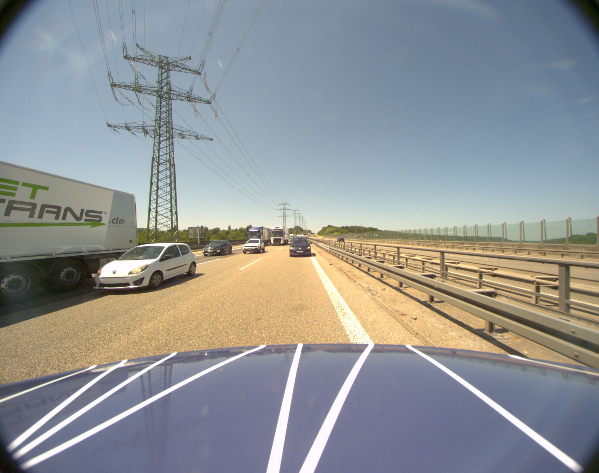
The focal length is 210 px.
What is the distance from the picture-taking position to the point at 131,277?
20.7ft

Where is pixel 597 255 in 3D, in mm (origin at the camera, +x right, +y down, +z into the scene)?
(22897, 1299, 16224)

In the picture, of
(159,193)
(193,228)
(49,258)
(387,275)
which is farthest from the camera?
(159,193)

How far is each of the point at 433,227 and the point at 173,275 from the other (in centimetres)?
4314

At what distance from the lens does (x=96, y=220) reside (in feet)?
25.0

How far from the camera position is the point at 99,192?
7.78m

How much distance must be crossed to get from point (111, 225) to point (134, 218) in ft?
4.57

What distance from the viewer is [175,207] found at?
65880mm

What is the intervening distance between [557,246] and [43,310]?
34008mm

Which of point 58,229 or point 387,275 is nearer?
point 387,275

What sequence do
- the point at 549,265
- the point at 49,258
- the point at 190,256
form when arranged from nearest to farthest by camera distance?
1. the point at 49,258
2. the point at 190,256
3. the point at 549,265

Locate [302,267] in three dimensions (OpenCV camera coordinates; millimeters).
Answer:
(109, 1580, 11522)

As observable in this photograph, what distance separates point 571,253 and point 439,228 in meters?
19.6

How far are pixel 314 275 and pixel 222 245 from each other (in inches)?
572

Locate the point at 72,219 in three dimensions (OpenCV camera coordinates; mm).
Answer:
(-7402, -614, 6812)

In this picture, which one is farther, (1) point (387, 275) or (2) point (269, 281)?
(2) point (269, 281)

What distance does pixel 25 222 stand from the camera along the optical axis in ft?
18.3

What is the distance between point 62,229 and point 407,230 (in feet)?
175

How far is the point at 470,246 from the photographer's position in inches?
1127

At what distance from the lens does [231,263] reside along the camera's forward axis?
578 inches

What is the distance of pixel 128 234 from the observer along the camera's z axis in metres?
9.02

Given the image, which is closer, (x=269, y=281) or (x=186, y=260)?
(x=269, y=281)

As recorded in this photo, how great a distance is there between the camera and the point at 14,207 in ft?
17.8
